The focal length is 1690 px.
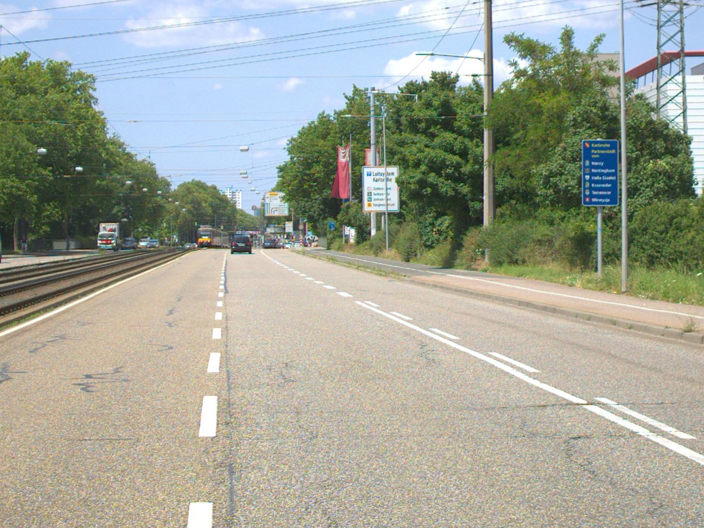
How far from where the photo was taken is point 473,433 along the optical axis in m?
12.8

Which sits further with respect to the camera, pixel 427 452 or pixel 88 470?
pixel 427 452

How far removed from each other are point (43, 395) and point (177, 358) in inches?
194

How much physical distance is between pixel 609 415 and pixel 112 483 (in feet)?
16.9

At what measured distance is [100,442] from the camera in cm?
1232

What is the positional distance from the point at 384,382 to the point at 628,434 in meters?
4.78

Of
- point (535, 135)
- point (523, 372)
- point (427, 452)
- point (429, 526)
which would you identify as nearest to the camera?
point (429, 526)

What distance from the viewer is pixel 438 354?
21.3m

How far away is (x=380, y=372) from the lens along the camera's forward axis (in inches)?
718

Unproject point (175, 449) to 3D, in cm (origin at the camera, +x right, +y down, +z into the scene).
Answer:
(-124, 129, 1185)

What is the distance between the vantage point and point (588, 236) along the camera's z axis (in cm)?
5391

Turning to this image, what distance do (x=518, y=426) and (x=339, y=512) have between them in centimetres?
414

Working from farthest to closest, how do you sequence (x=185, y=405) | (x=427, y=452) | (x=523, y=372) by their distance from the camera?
(x=523, y=372), (x=185, y=405), (x=427, y=452)

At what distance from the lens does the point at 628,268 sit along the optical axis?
41.8 meters

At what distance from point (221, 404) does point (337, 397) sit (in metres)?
1.28

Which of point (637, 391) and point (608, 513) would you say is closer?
point (608, 513)

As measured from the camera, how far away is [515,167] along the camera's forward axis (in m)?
61.8

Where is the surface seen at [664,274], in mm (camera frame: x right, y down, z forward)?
(7312, 239, 39447)

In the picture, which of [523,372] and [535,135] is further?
[535,135]

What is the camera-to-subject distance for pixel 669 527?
874 cm

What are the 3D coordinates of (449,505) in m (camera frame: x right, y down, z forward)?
(0.55, 1.35, 9.53)

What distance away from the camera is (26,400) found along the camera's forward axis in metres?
15.4

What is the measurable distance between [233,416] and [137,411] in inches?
36.3
